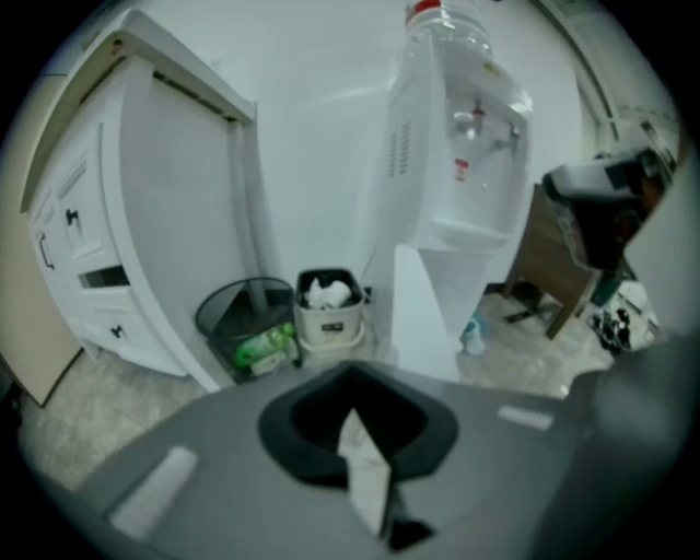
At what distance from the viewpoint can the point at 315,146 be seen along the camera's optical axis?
0.445 meters

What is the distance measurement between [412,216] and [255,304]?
66.3cm

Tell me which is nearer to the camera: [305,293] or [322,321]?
[322,321]

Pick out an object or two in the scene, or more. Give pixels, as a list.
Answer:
- white drawer cabinet (131,241)

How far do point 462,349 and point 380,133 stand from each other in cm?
80.0

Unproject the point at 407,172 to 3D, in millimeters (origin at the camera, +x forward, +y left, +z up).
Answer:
(303, -118, 227)

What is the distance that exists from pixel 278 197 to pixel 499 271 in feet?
4.076

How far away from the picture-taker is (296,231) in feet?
1.899

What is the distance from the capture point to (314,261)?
2.127 ft

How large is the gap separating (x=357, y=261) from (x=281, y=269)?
313mm

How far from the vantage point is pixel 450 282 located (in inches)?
18.12

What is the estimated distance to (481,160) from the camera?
0.803ft

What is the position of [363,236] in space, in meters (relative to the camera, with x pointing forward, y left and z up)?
(0.623, -0.046, 0.165)

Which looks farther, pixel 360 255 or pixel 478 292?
pixel 360 255

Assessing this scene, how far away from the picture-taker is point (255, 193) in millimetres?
488

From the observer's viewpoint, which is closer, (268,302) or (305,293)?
(305,293)

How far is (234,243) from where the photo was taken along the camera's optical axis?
1.564 feet

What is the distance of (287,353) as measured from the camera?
0.426 metres
